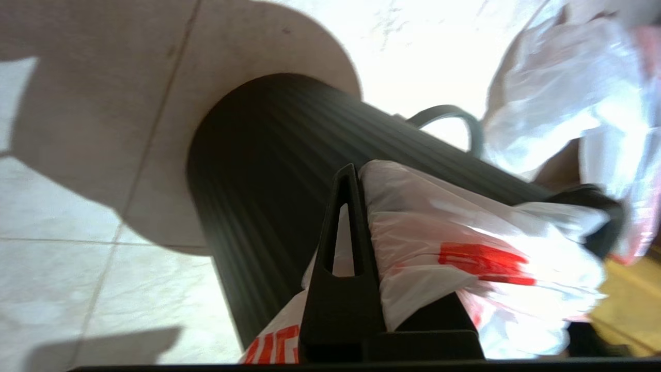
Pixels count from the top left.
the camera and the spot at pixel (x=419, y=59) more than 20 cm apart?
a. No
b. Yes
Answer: b.
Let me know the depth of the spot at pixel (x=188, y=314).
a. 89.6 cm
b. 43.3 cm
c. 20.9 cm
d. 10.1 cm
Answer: b.
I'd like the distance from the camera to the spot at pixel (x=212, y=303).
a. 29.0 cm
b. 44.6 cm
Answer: b.
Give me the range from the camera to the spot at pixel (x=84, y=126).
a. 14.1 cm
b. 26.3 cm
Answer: b.
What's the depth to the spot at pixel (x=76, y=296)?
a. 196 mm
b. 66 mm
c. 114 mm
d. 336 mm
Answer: d.
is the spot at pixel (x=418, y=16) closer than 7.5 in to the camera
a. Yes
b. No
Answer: b.
